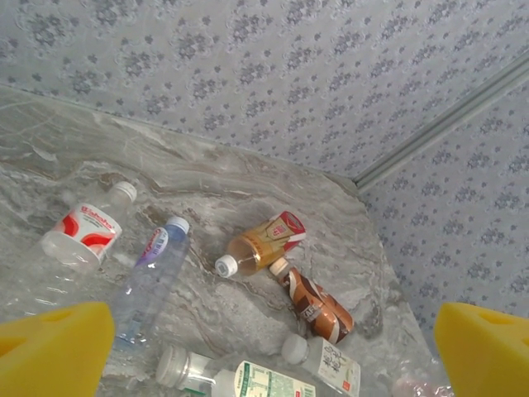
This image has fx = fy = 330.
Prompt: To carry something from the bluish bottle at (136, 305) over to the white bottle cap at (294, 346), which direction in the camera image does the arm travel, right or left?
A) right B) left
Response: A

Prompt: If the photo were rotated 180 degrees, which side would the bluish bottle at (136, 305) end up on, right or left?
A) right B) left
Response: A

